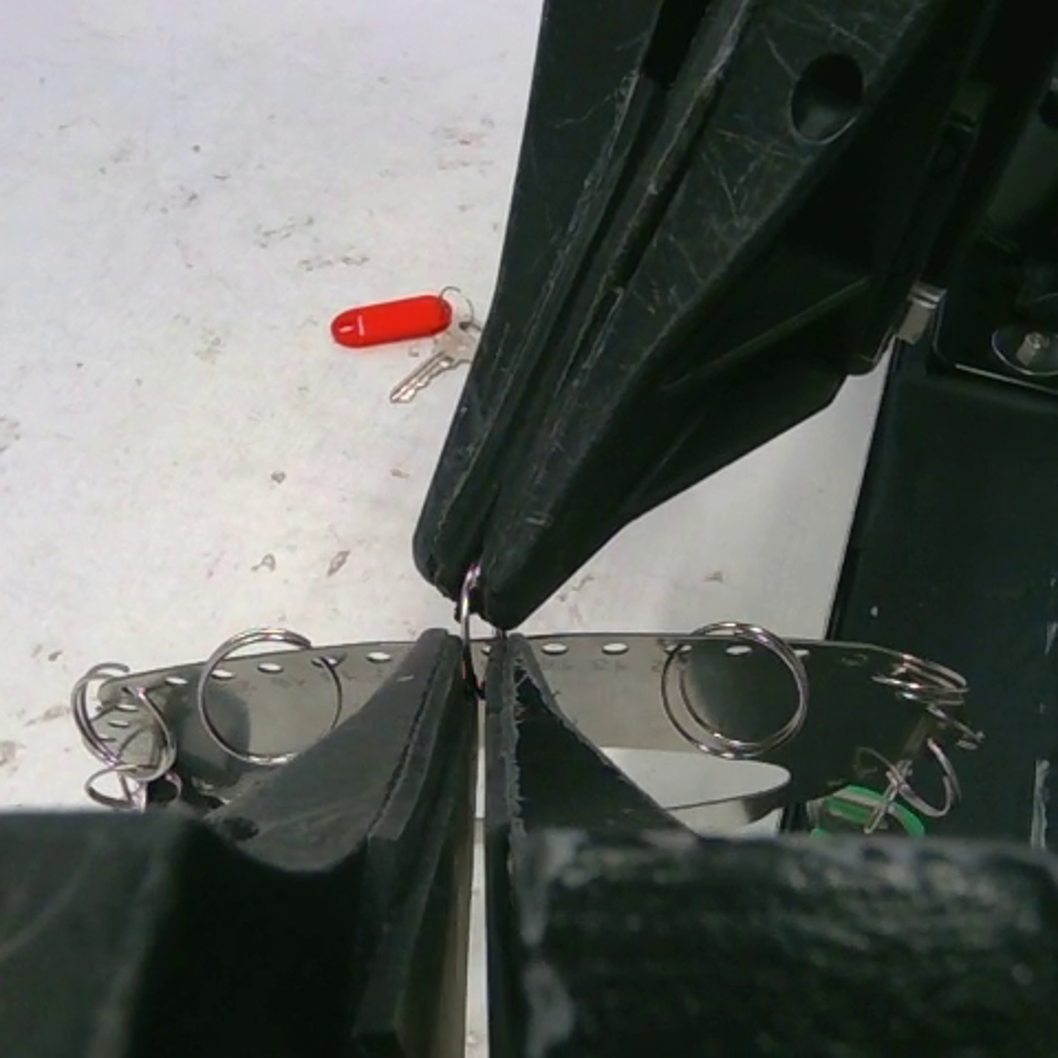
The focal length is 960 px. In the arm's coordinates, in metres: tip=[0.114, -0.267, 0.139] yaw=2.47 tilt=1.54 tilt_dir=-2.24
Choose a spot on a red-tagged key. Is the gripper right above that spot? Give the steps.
Red-tagged key: pixel (415, 318)
Going straight down, the gripper lands at: (477, 649)
Offset right in the picture ≈ -0.036 m
Offset up in the picture ≈ 0.227 m
Picture right, in the arm's axes = (cos(yaw), sin(yaw)) = (cos(2.47), sin(2.47)) = (-0.783, 0.622)
Picture up, in the arm's axes = (-sin(yaw), cos(yaw)) = (-0.622, -0.783)
Move = offset right · picture right + offset up · picture up = -0.036 · (-0.783, 0.622) + 0.227 · (-0.622, -0.783) = (-0.113, -0.200) m
New position = tip + move = (0.114, -0.267) + (-0.113, -0.200) = (0.001, -0.467) m
Length of the move = √((-0.113)² + (-0.200)²) = 0.230 m
Lined up (within 0.02 m)? 0.230 ≥ 0.02, so no
